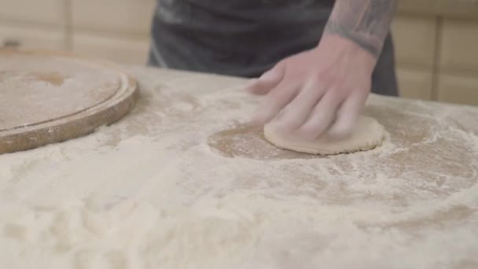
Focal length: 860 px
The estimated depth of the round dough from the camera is 117 centimetres.
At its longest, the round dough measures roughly 16 centimetres.
